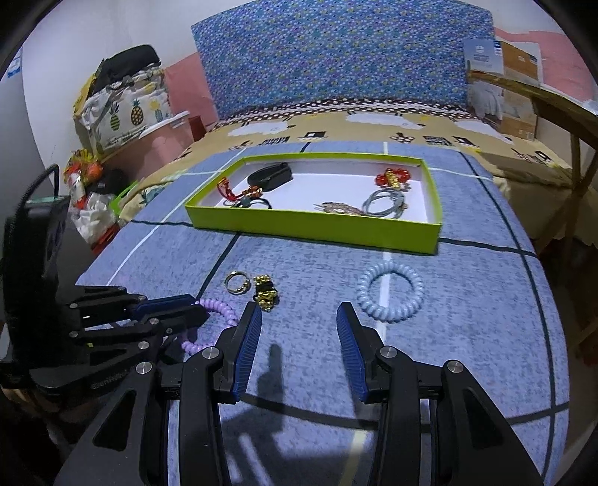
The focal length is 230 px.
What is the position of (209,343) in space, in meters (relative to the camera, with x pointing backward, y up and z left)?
(-0.153, -0.069, 0.066)

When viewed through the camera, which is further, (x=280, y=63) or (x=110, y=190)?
(x=280, y=63)

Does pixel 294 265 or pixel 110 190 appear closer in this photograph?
pixel 294 265

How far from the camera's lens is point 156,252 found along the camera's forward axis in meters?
0.253

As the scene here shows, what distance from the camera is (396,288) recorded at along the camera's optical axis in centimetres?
16.7

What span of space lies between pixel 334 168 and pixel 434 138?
0.558 m

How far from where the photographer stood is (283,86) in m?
1.171

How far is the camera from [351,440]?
0.093 meters

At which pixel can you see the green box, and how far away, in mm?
[318,228], 208 mm

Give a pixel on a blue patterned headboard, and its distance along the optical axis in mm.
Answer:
[336,56], 972 mm

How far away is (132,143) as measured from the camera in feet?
2.720

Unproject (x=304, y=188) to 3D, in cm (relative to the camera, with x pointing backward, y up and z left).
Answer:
(-29.8, 8.2, -0.9)

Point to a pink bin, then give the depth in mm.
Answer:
(163, 144), 915 mm

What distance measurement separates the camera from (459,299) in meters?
0.144

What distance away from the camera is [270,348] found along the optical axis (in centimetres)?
14.8

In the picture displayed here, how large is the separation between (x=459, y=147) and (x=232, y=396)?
0.799 meters

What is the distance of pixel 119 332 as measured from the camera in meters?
0.103

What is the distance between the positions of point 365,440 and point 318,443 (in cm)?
2.6

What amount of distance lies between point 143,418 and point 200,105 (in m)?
1.789

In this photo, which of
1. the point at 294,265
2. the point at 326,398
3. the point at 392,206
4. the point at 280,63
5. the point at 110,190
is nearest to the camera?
the point at 326,398

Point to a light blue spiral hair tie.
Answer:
(391, 295)
